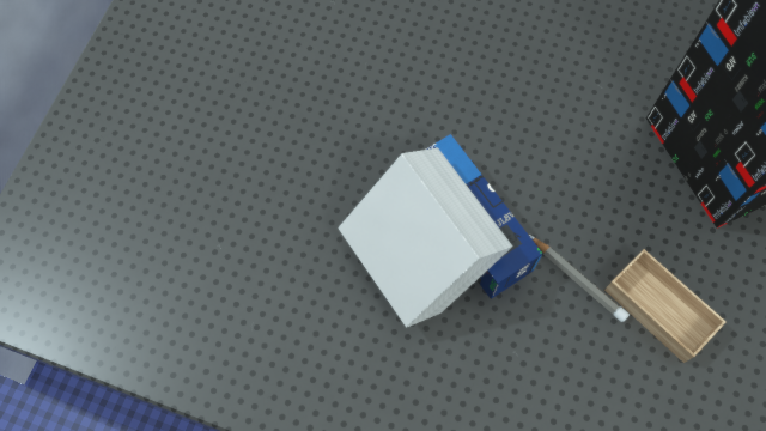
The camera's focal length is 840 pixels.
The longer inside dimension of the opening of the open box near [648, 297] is 6.6 centimetres.
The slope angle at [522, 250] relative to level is 0°.
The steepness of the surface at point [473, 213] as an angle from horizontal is 41°.
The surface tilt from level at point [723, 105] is 90°.
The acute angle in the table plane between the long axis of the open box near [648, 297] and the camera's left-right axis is 46°.
